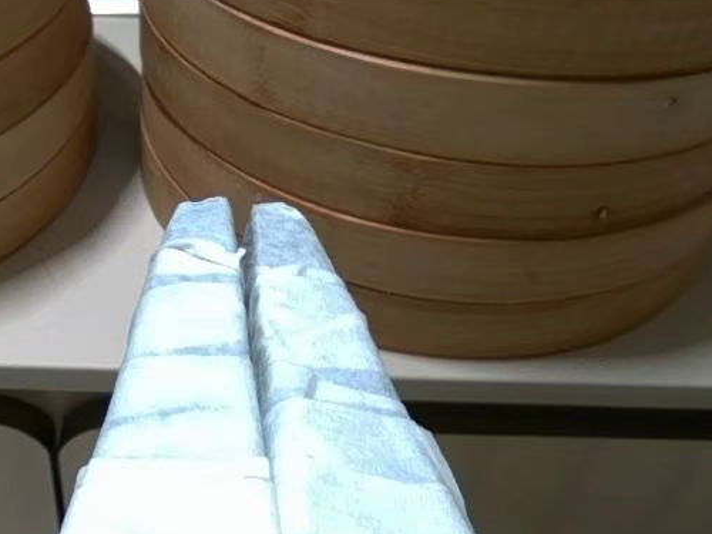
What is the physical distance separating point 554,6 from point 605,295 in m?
0.131

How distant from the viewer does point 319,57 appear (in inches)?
11.44

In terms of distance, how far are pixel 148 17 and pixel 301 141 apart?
0.271ft

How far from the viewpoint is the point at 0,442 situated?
0.356 meters

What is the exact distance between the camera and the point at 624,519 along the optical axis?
0.434 metres

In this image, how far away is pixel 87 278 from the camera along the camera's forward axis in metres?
0.369

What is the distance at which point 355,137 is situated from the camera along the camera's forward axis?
0.306 metres

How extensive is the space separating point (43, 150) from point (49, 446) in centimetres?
12.2

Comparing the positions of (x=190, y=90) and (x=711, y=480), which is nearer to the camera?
(x=190, y=90)

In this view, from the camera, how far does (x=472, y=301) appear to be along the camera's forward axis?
353mm

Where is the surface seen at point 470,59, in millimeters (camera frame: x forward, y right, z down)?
(286, 32, -61)

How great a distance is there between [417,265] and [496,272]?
2.7 cm

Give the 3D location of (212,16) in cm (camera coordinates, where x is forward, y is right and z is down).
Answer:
(29.9, -4.7, -8.2)

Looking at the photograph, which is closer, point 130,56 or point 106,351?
point 106,351

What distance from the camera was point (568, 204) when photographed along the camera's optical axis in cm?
32.9

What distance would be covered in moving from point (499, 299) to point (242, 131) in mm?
112

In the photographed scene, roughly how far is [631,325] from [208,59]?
7.86 inches

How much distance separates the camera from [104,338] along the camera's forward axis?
35.1 centimetres

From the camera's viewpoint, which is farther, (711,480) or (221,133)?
(711,480)

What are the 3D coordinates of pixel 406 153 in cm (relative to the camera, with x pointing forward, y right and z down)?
(30.8, 1.5, -3.7)

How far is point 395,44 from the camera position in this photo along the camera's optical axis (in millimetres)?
284
